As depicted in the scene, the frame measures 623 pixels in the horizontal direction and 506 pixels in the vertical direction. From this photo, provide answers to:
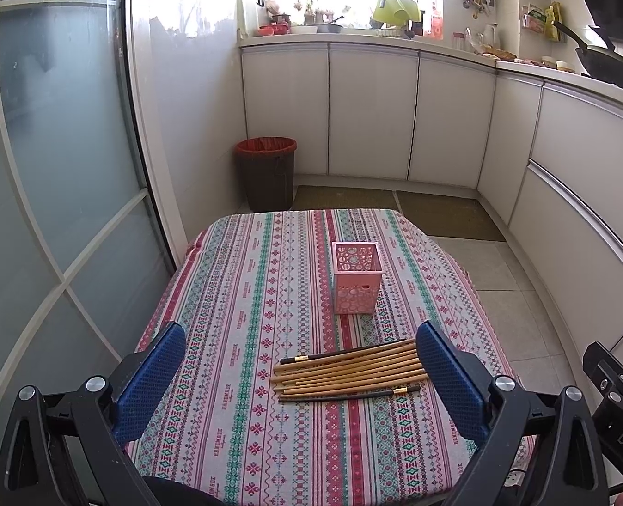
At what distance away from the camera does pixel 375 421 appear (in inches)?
12.59

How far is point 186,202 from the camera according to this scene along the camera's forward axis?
0.80 metres

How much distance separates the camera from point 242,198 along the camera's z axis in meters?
1.30

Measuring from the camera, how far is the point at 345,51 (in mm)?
988

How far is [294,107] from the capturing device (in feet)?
3.85

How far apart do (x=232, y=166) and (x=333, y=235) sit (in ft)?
2.32

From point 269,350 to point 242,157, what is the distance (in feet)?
2.88

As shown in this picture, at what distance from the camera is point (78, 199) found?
0.29m

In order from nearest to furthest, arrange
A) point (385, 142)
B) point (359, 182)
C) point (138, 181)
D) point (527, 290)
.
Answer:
1. point (138, 181)
2. point (527, 290)
3. point (385, 142)
4. point (359, 182)

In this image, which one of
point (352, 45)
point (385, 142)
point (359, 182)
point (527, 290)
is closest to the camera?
point (527, 290)

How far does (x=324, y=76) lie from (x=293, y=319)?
1066 mm

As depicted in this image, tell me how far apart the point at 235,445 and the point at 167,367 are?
285 millimetres

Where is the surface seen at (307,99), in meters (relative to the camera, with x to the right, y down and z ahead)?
(-0.013, -0.684, 1.141)

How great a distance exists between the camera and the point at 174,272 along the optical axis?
54.9cm

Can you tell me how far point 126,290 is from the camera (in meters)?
0.42

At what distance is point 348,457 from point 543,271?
0.91 meters

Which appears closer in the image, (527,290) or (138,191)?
(138,191)

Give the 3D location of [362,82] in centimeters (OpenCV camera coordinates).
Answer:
(22.8, -73.9, 106.6)

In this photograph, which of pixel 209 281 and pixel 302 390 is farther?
pixel 209 281

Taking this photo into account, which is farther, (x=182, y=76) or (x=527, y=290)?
(x=527, y=290)

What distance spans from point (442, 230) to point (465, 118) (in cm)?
55.5

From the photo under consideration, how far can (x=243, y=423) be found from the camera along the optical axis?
0.32m

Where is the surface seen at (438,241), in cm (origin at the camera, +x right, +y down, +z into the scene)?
(51.3, -4.2, 107.0)
